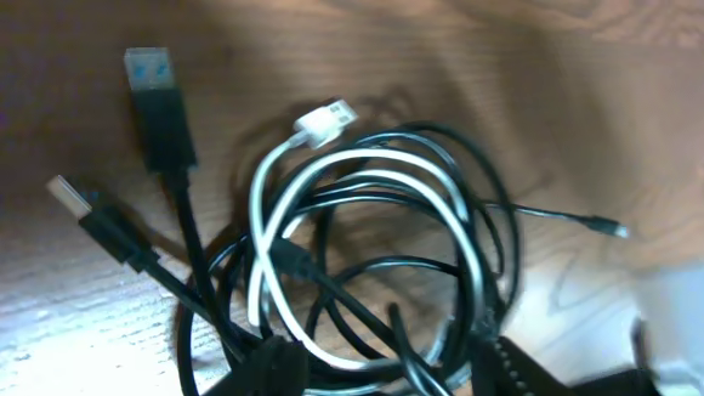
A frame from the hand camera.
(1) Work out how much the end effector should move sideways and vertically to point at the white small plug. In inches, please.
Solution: left: 1.1, up: 1.4
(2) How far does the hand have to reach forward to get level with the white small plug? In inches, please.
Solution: 4.0
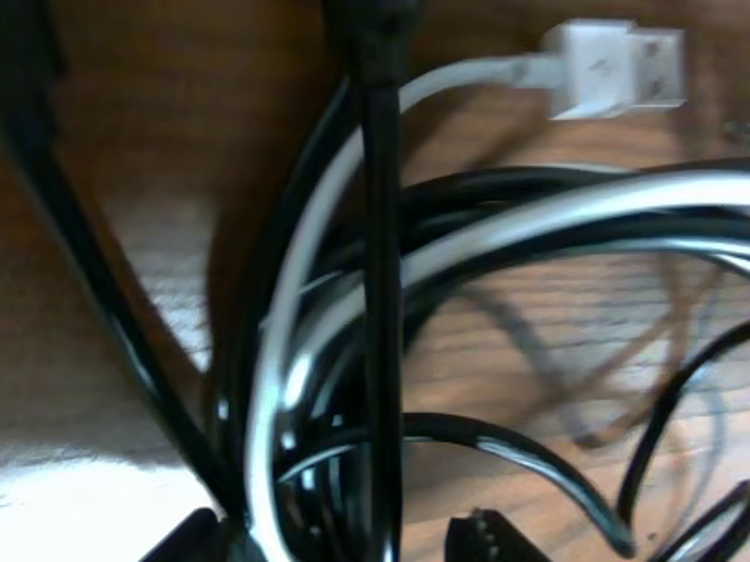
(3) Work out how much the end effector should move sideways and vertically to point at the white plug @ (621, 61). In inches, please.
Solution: right: 1.8, up: 2.7
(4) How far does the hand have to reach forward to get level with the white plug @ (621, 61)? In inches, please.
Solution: 1.5
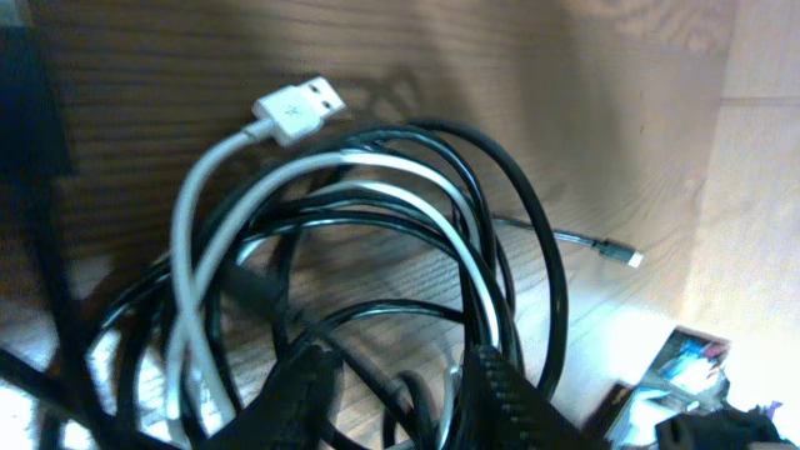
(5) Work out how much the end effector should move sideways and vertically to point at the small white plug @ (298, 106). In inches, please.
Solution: left: 1.2, up: 2.0
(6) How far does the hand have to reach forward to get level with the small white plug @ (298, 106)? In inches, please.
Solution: 2.1
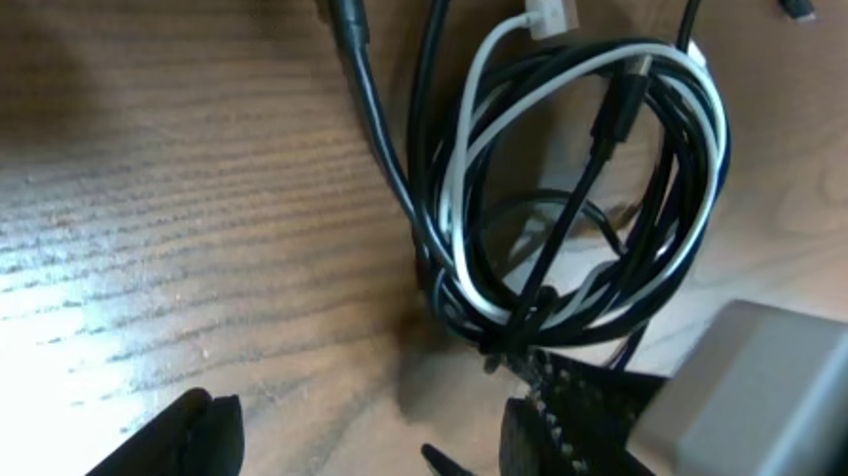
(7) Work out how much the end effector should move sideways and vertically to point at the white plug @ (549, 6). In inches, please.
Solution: right: 2.2, up: 1.7
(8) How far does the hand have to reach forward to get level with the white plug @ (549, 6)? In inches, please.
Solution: 5.3
